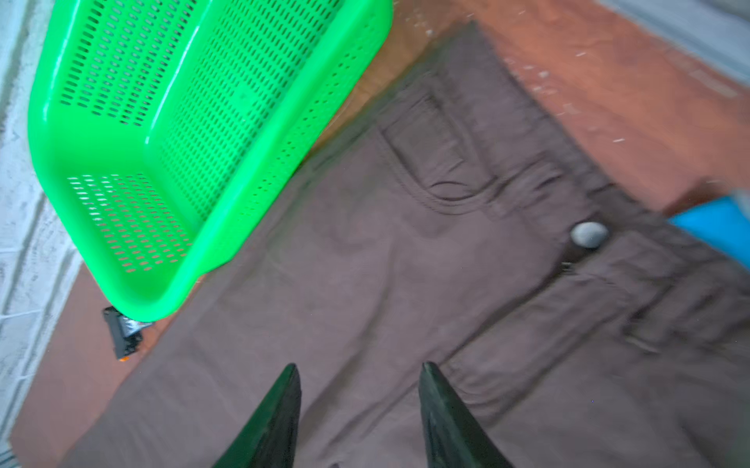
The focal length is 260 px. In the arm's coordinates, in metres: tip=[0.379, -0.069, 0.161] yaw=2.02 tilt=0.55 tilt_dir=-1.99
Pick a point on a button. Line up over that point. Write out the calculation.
Button: pixel (589, 233)
Going straight down, the gripper lands at: (419, 280)
Offset right in the image ≈ 0.118 m
Offset up in the image ≈ 0.042 m
Image right, in the arm's axes = (cos(yaw), sin(yaw)) = (cos(2.02), sin(2.02)) = (-0.434, 0.901)
Image up, in the arm's axes = (-sin(yaw), cos(yaw)) = (-0.901, -0.434)
Move = offset right * image right + offset up * image up = 0.118 * (-0.434, 0.901) + 0.042 * (-0.901, -0.434) = (-0.089, 0.088) m
Goal = tip + move = (0.379, -0.069) + (-0.089, 0.088) = (0.290, 0.019) m
Length of the move = sqrt((-0.089)^2 + 0.088^2) = 0.125 m
Lined up already (within 0.02 m)? 0.125 >= 0.02, so no
